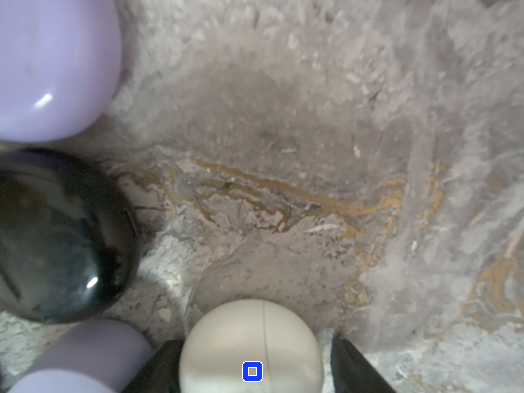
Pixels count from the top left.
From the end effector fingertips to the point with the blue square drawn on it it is 0.9 in.
